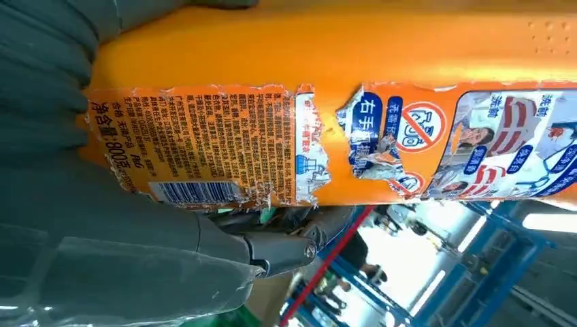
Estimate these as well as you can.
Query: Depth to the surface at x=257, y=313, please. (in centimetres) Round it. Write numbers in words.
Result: Ninety-seven centimetres
